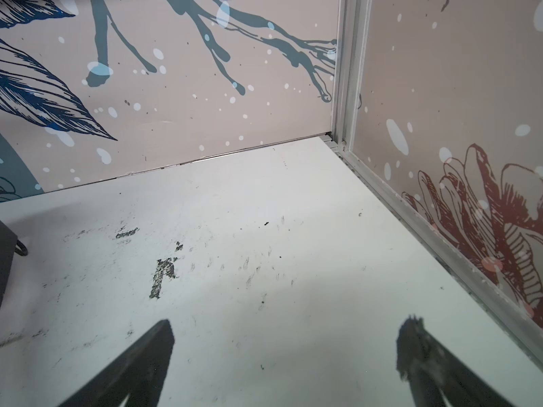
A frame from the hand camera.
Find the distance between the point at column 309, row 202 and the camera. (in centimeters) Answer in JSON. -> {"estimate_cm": 32.0}
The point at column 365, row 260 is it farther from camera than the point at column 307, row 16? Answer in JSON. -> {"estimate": false}
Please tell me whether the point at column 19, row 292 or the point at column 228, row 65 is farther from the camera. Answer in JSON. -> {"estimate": "point at column 228, row 65"}
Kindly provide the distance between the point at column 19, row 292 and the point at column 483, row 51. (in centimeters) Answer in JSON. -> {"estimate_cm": 52.5}
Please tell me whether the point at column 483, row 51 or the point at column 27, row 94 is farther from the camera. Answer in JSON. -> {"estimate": "point at column 27, row 94"}
